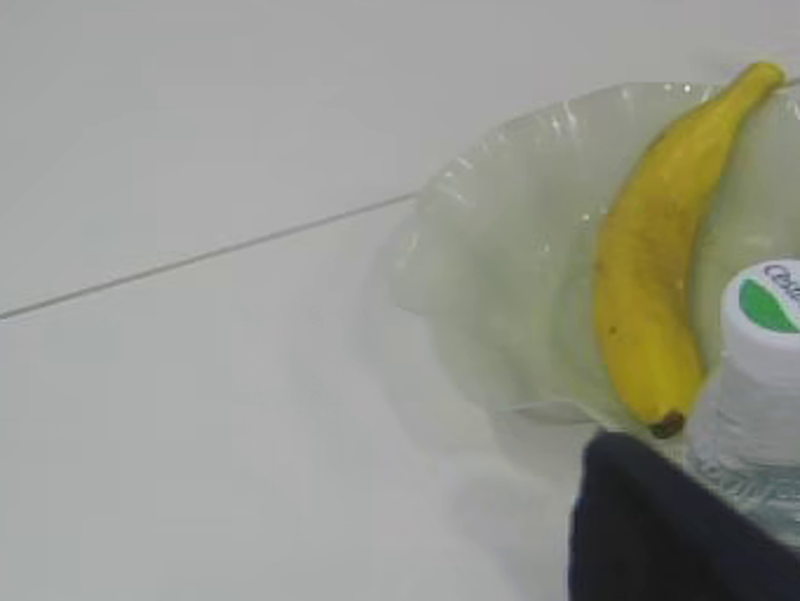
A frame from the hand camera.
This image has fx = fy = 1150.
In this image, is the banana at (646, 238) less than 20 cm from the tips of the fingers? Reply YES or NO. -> NO
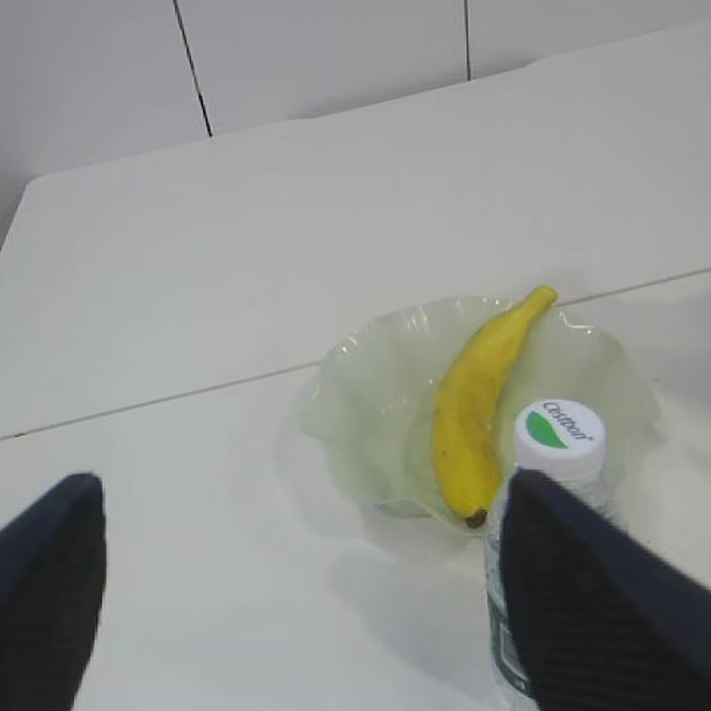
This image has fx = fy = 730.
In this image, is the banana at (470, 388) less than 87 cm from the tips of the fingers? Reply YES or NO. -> YES
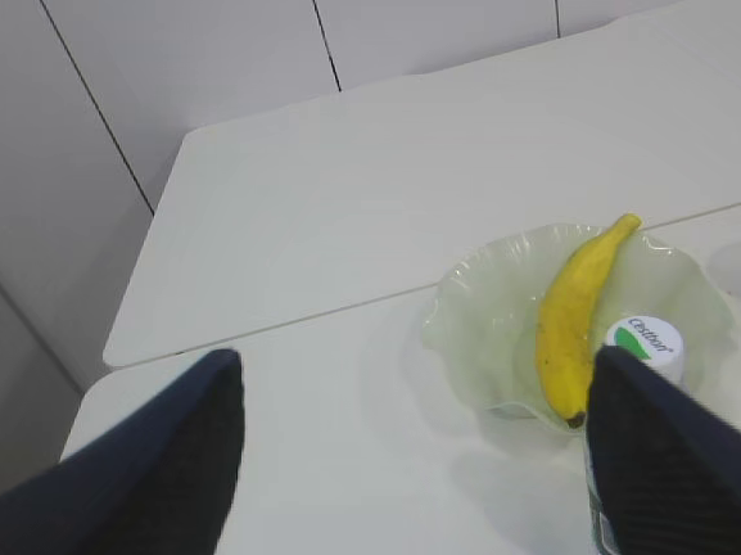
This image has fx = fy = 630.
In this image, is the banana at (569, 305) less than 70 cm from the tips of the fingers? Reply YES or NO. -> YES
